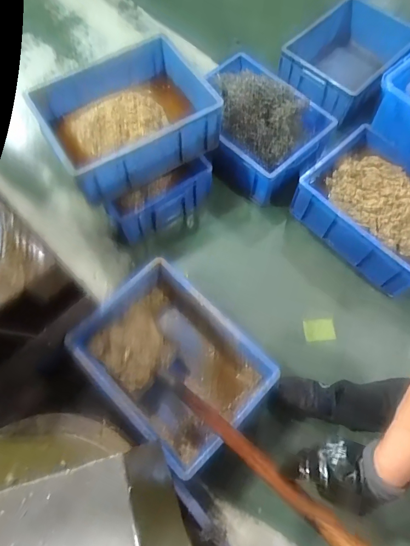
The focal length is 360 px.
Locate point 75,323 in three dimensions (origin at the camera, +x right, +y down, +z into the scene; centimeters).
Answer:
(-35.3, 13.9, 98.5)

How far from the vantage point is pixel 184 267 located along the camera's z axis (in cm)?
120.8

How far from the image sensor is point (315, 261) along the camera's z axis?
1.221 metres

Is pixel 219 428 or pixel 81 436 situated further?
pixel 81 436

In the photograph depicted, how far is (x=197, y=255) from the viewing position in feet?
3.970

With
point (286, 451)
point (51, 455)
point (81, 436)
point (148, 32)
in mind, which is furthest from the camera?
point (148, 32)

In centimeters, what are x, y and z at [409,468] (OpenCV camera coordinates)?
(23.8, 22.7, 41.9)

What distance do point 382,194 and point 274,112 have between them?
1.391 feet

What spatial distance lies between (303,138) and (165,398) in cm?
95.6

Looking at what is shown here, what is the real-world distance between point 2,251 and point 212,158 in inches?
27.63

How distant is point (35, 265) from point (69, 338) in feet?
0.790

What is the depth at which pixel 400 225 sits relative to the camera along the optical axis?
3.519ft

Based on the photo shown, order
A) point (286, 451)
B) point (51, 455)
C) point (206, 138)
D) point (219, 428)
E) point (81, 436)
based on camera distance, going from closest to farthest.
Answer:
1. point (51, 455)
2. point (219, 428)
3. point (81, 436)
4. point (286, 451)
5. point (206, 138)

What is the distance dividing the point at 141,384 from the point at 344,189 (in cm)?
87.0

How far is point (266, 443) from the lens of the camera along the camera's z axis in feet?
3.333

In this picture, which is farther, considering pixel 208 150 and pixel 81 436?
pixel 208 150

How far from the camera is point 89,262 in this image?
121.9cm

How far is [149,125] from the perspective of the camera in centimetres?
106.6

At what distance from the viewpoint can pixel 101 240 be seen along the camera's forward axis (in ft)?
4.138

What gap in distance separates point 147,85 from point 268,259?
2.254 ft

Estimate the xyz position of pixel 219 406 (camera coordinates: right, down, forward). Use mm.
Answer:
(41, 379, 1018)

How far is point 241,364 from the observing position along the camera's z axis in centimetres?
107.5

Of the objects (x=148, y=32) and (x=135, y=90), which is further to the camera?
(x=148, y=32)
